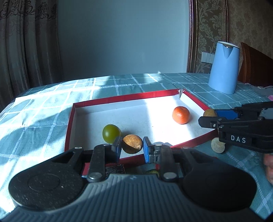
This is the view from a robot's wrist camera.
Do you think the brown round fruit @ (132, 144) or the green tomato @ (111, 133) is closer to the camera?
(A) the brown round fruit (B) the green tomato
A
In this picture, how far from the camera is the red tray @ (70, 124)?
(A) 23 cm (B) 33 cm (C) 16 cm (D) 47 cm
A
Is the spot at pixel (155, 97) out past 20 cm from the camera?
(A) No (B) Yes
B
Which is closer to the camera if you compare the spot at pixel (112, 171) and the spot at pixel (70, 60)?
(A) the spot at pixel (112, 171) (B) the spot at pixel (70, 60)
A
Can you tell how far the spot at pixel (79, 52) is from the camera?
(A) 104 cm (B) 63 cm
A
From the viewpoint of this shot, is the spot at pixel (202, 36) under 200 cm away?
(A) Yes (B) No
A
